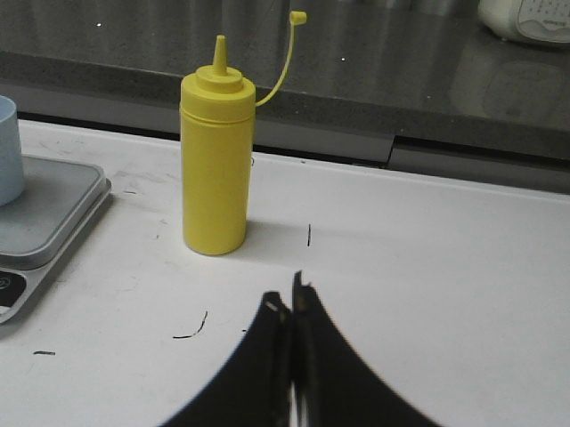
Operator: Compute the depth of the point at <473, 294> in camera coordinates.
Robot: Close to 43.1 cm.
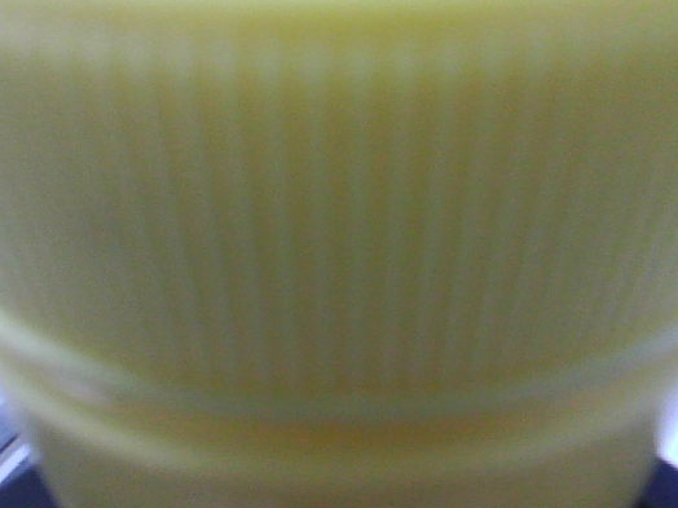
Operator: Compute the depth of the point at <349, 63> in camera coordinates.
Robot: Close to 6.1 cm.
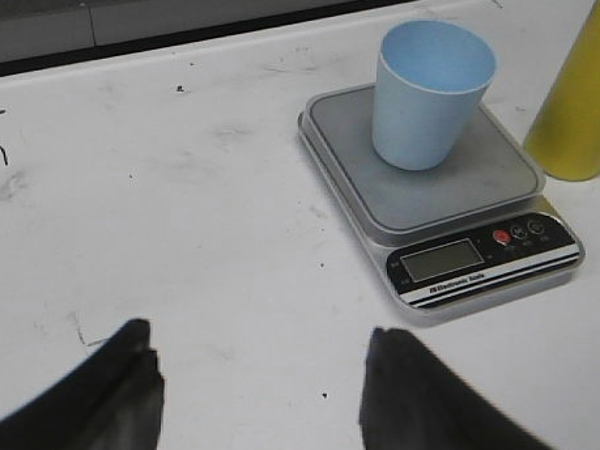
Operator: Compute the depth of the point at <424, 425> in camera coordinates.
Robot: Close to 9.5 cm.
